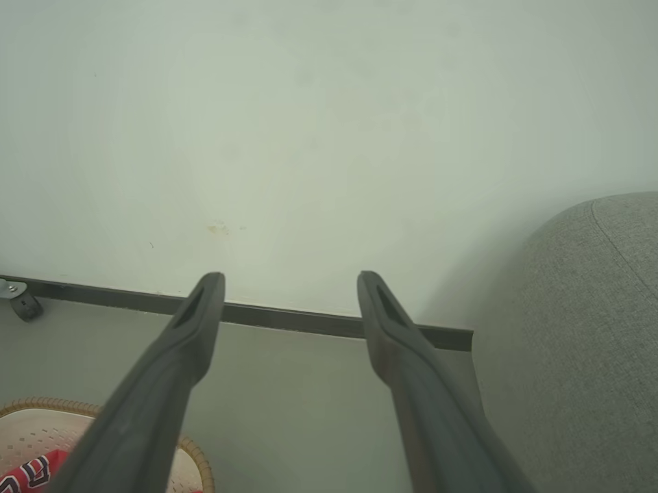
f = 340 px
Q: Find the distance between the surface at [618, 474] and the camera.
A: 0.181 m
Q: Find the distance between the surface at [489, 130] and the camera.
A: 0.362 m
Q: Find the distance between the surface at [445, 254] and the camera.
A: 0.455 m
Q: Find the distance between the surface at [371, 120] and the camera.
A: 0.373 m
